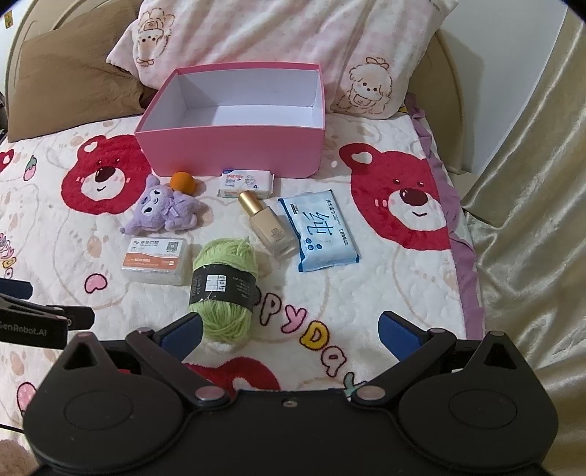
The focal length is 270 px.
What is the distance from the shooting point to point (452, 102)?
58.5 cm

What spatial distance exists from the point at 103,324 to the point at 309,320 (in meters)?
0.283

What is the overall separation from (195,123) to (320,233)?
0.354 m

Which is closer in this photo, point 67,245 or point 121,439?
point 121,439

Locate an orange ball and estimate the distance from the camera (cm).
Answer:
[183,182], 39.6 cm

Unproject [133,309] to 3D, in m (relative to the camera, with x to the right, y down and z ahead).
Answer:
(-0.210, 0.076, 0.319)

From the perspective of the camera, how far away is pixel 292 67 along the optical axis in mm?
427

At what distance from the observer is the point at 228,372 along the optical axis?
0.294m

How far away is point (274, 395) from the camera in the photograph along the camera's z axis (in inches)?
2.27

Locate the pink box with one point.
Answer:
(234, 147)

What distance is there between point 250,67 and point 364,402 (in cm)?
54.5

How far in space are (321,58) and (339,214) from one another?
32.8cm

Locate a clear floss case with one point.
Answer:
(158,261)

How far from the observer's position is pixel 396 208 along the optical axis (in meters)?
0.414

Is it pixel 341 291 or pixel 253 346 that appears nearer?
pixel 253 346

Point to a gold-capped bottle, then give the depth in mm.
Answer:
[269,229], 368 mm

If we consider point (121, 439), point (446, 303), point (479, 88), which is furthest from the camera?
point (479, 88)

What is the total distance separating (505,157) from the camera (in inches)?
19.95

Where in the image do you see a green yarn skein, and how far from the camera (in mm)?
[225,289], 277 mm

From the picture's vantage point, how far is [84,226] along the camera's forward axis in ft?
1.226

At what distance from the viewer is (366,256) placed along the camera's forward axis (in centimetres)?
37.8

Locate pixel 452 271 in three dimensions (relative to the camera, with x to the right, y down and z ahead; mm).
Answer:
(246, 28, 362)

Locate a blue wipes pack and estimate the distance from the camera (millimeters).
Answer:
(317,231), 376 millimeters
